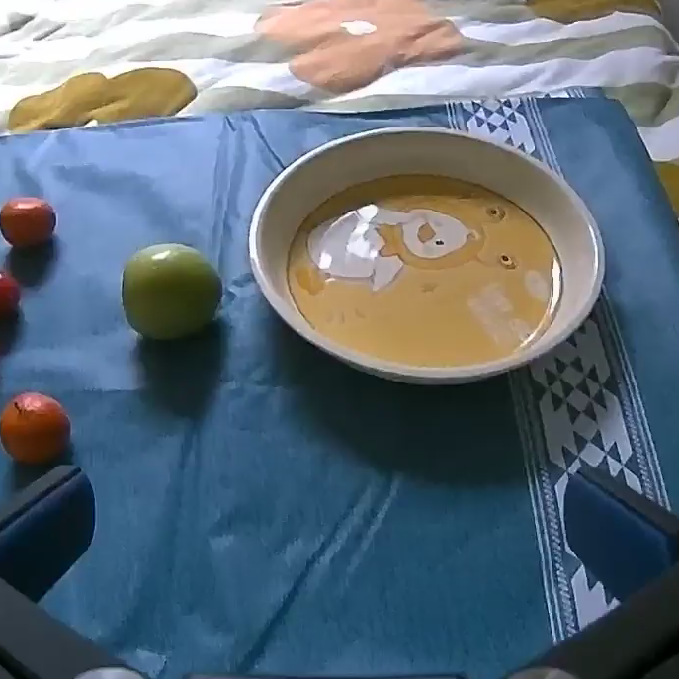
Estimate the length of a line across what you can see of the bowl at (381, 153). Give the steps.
True span ≈ 19.8 cm
Edge pixels: (250, 255), (603, 255)
Apparent span = 603 - 250 = 353 px
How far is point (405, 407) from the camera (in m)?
0.370
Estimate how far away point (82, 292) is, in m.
0.434
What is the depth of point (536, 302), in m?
0.406
